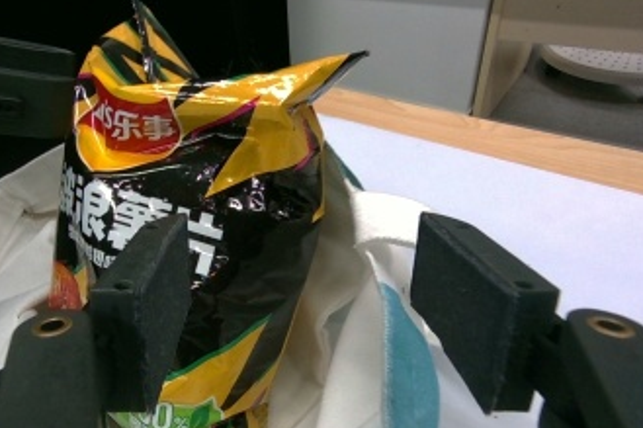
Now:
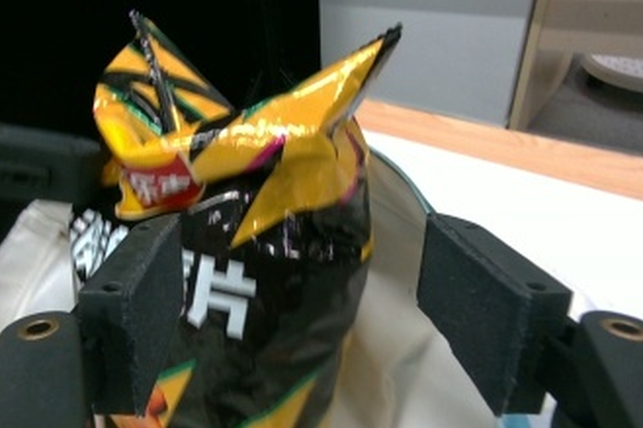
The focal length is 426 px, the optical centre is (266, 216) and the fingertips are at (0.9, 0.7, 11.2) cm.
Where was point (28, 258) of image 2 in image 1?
out of view
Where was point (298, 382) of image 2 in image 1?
[252, 324]
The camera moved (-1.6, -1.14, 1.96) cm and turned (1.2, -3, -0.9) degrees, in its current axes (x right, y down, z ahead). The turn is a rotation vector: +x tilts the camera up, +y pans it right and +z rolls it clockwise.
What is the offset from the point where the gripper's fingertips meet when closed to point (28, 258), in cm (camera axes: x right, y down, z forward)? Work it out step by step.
In image 1: out of view, so can't triangulate
Depth by eye ≈ 26.9 cm
Right of the camera ≈ -15.2 cm
Down from the camera ≈ 2.7 cm
From the fingertips = (right, down, depth) - fingertips = (-15.2, 2.7, 26.9) - (0.9, 0.7, 11.2) = (-16.1, 2.0, 15.7) cm
If I closed now, would that point be between the fingertips? no
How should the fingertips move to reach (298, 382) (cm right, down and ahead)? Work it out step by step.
In image 1: (252, 324)
Lens distortion: small
With the camera's turn undone = (252, 324) rotated by (-1.2, 3, 0.9) degrees = (273, 333)
Parallax in y = 333 - 382 = -49 px
Pixels from centre = 333 - 216 = 117 px
Depth = (focal length × move down - pixels from centre × move ahead) / parallax = (426 × (-1.14) - 117 × 1.96) / (-49) = (-485.64 - 229.32) / (-49) = -714.96 / (-49) = 14.6 cm
Right of the camera = (x - centre x) × depth / focal length = (298 - 266) × 14.6 / 426 = 1.1 cm
Down from the camera = (y - centre y) × depth / focal length = (382 - 216) × 14.6 / 426 = 5.7 cm
From the fingertips = (right, down, depth) - fingertips = (1.1, 5.7, 14.6) - (0.9, 0.7, 11.2) = (0.2, 5.0, 3.4) cm
If I closed now, would that point be between the fingertips? no
